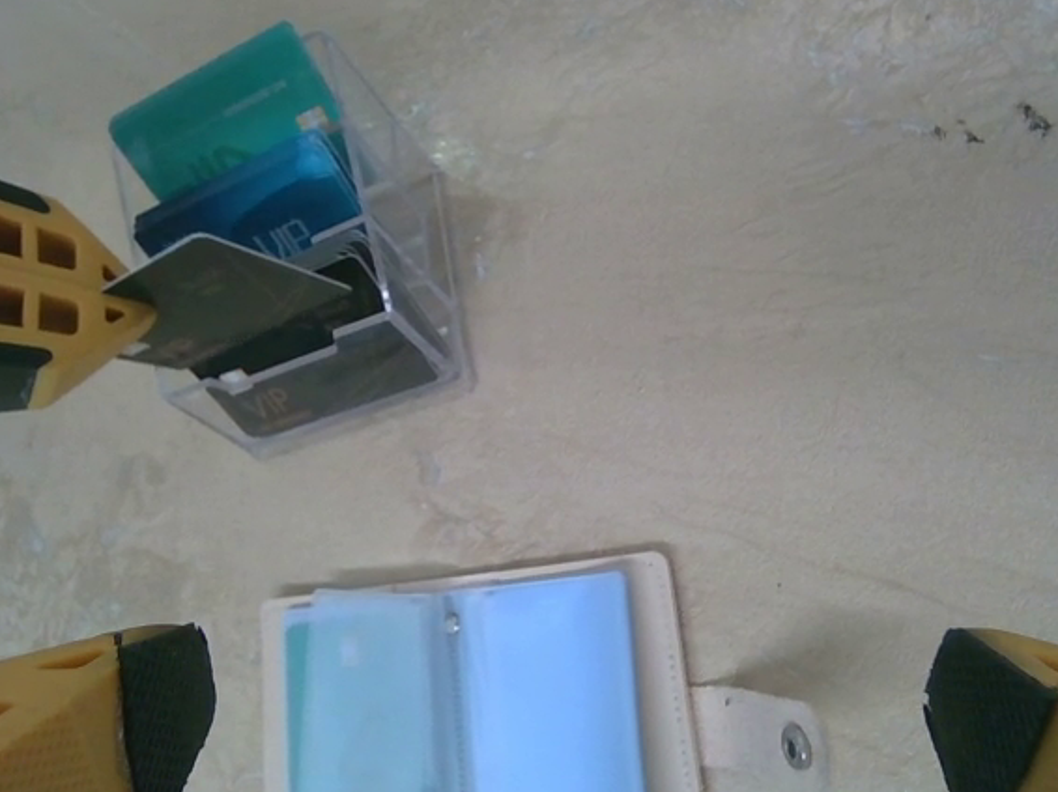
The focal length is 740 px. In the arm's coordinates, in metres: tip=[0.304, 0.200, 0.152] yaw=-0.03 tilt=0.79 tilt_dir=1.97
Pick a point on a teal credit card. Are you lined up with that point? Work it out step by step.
Teal credit card: pixel (258, 94)
Where the gripper would land, going straight down: (747, 610)
Error right in the picture ≈ -0.143 m
Error up in the picture ≈ 0.169 m
Picture right, in the arm's axes = (cos(yaw), sin(yaw)) = (cos(-0.03), sin(-0.03)) = (1.000, -0.030)
Picture up, in the arm's axes = (-sin(yaw), cos(yaw)) = (0.030, 1.000)
Move = error right × picture right + error up × picture up = -0.143 × (1.000, -0.030) + 0.169 × (0.030, 1.000) = (-0.138, 0.173) m
Target = tip + move = (0.304, 0.200) + (-0.138, 0.173) = (0.166, 0.373) m
Distance to move = √((-0.138)² + 0.173²) = 0.221 m
Lined up (within 0.02 m)? 0.221 ≥ 0.02, so no
